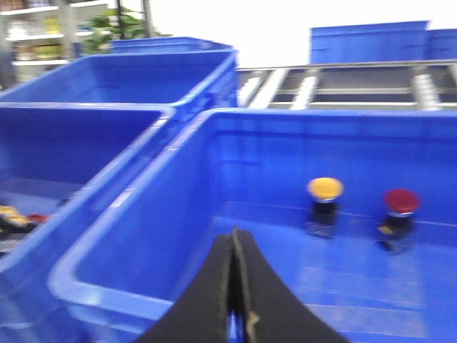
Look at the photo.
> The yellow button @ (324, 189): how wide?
Approximately 1.6 inches
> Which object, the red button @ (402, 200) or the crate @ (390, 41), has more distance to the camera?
The crate
